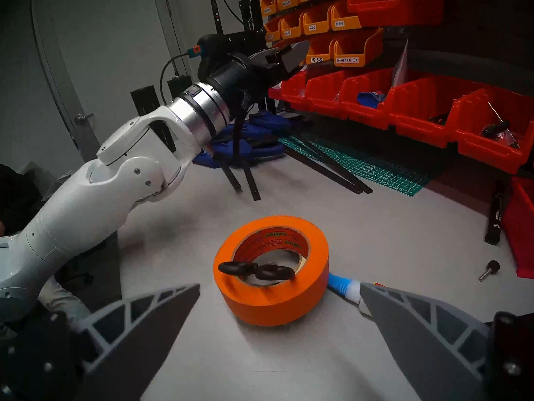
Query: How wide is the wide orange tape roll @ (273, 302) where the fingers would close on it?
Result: Around 10.9 centimeters.
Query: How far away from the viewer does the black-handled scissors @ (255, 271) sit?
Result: Around 19.5 centimeters.
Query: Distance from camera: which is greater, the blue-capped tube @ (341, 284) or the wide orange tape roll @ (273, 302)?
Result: The blue-capped tube.
